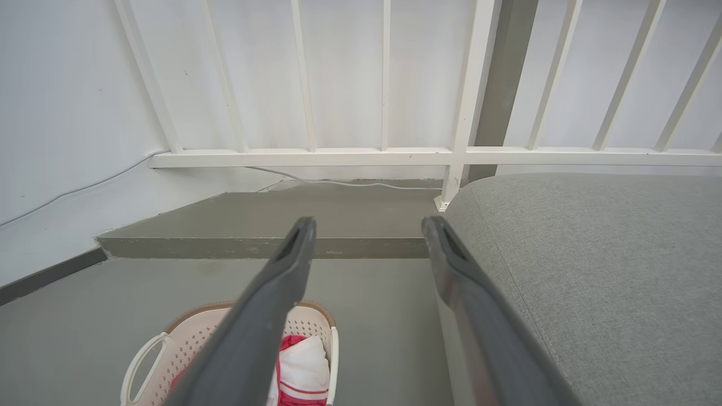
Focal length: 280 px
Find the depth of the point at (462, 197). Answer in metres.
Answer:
Approx. 0.46 m
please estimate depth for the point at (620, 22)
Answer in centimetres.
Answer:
Approx. 63 cm
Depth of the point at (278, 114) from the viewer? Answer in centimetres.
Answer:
Approx. 92 cm
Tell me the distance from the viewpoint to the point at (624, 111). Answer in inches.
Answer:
Approx. 27 in
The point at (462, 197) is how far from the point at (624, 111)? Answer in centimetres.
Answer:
Approx. 61 cm
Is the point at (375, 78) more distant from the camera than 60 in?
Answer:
No
